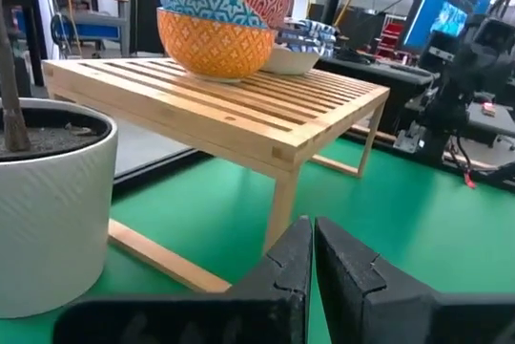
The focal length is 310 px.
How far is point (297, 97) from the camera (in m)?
0.322
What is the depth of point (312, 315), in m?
0.285
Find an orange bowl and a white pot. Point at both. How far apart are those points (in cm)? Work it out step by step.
Orange bowl: pixel (221, 51), depth ≈ 27.6 cm
White pot: pixel (44, 195), depth ≈ 19.0 cm
Gap across the image ≈ 15.5 cm
Depth gap = 27.6 − 19.0 = 8.6 cm
Distance = √(gap across the image² + depth gap²) = √(15.5² + 8.6²) = 17.7 cm
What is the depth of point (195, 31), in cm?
26.5
